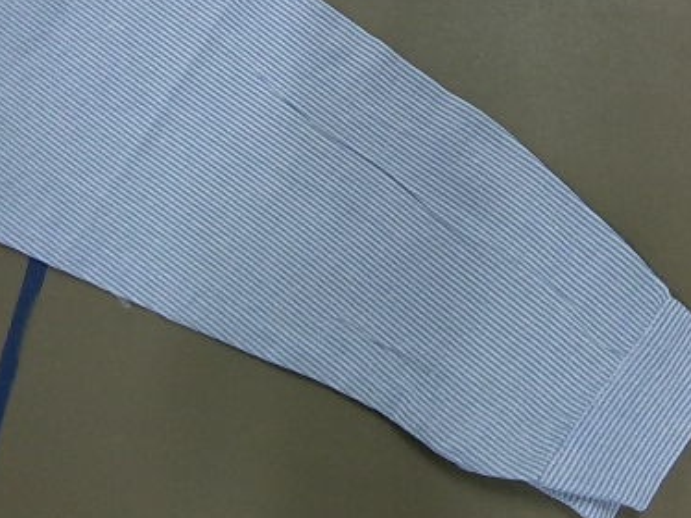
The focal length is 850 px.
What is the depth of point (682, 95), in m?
0.41
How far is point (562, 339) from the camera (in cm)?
39.3
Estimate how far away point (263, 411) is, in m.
0.40
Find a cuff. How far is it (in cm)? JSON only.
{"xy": [638, 424], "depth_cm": 38.3}
